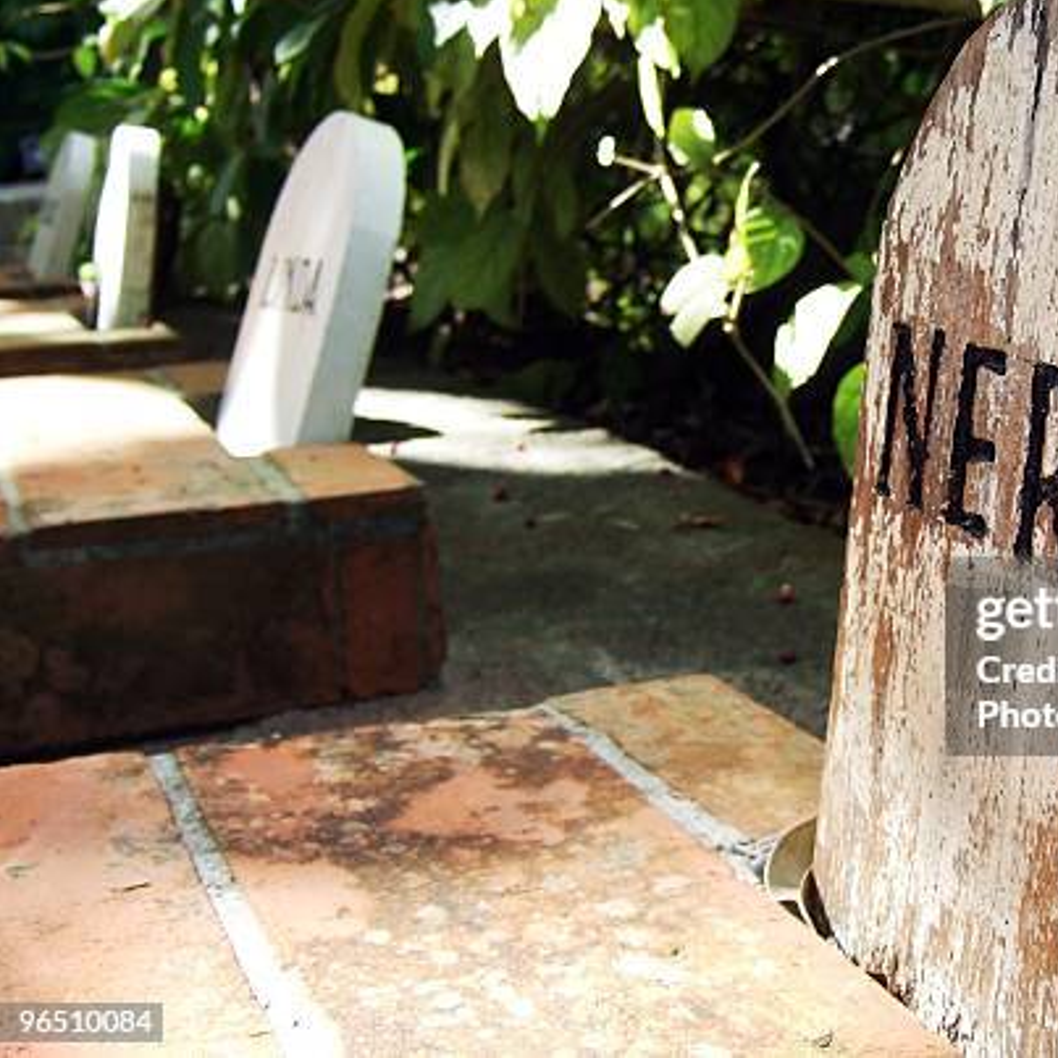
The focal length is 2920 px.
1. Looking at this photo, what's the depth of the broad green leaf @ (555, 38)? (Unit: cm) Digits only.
137
